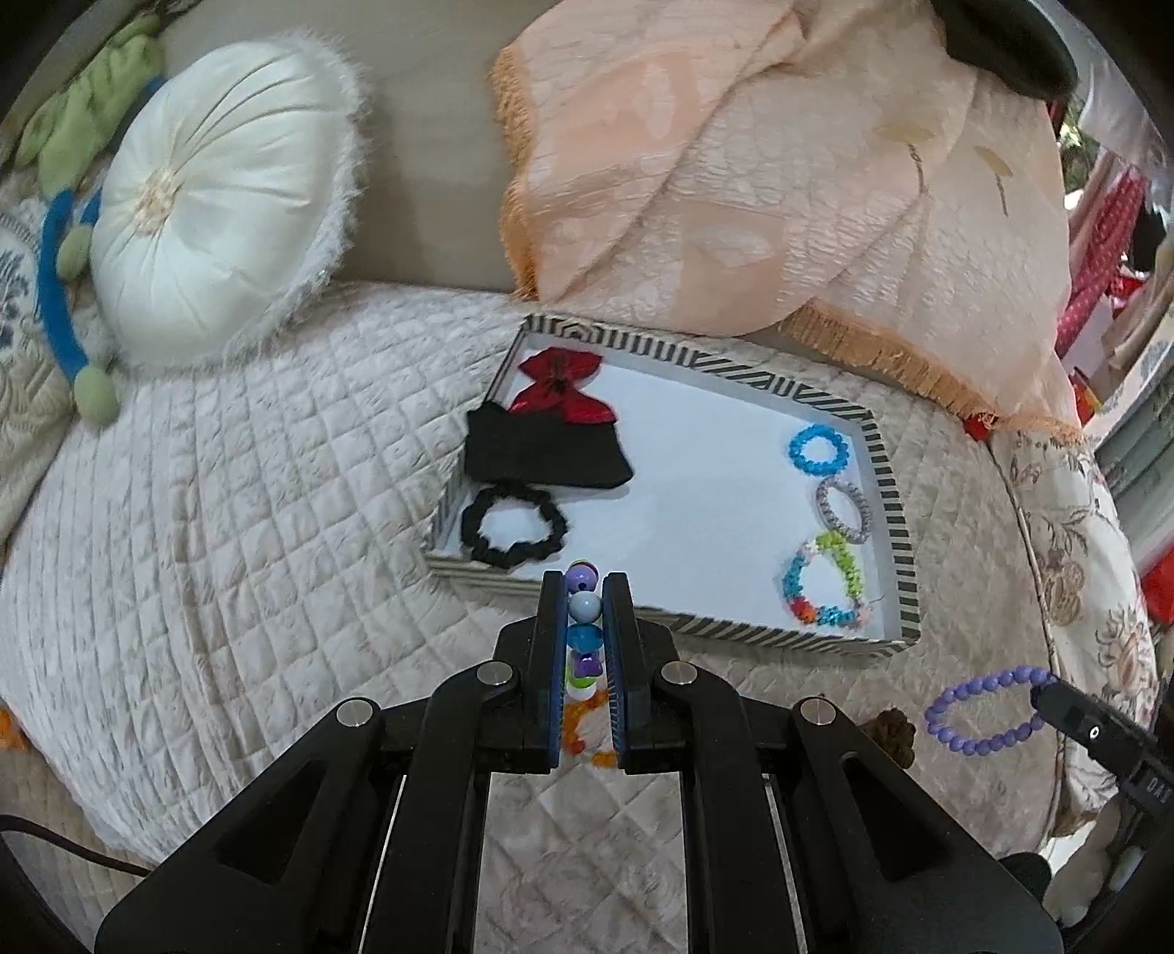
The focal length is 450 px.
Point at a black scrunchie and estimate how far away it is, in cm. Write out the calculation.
Pixel: (519, 551)
Edge pixels: (460, 537), (561, 511)
Size in pixels = √((561 - 460)² + (537 - 511)²) = 104 px
Actual size ≈ 6.5 cm
Depth = focal length · actual size / size in pixels = 450 · 6.5 / 104 = 28.1 cm
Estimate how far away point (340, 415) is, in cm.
32.8
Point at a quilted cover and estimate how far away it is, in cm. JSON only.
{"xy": [218, 568], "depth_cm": 23.4}
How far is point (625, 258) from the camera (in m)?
0.41
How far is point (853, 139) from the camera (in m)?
0.29
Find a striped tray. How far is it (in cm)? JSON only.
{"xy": [711, 518], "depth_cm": 31.1}
